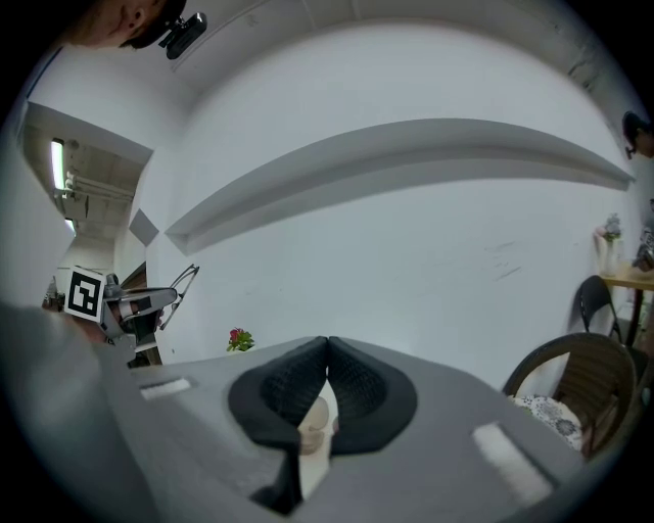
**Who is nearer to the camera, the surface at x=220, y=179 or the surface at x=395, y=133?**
Should be the surface at x=395, y=133.

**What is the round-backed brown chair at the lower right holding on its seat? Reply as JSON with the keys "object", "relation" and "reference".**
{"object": "patterned cushion", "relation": "on", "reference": "round-backed brown chair"}

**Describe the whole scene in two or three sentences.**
A wide fisheye view shows a white-walled room with a long recessed ledge, and black gripper jaws over a grey surface in the foreground. A red flower with green leaves is near the wall, and a device with a square marker is on the left. Chairs and a table with a vase of flowers are on the right, and people are partly visible at the upper left and right edges.

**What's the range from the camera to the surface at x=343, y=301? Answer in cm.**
54.0 cm or so.

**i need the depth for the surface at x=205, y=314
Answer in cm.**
About 76.1 cm from the camera.

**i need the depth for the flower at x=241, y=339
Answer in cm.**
54.1 cm.

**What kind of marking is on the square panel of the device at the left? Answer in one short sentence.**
It has a black and white blocky square marker.

